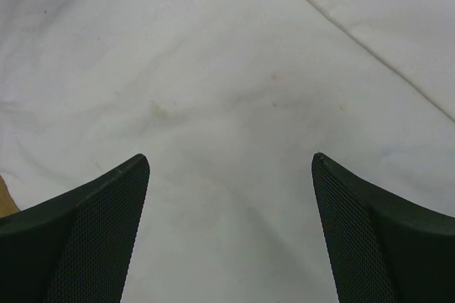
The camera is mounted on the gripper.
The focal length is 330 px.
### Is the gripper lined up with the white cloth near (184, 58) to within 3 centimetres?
No

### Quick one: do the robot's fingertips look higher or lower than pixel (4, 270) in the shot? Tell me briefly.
In the shot, the robot's fingertips appear higher than pixel (4, 270).

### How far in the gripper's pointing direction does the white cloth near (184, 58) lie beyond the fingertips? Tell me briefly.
About 11.8 centimetres along the axis.

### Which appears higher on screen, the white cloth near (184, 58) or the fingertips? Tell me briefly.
In the picture, the white cloth near (184, 58) appears higher than the fingertips.

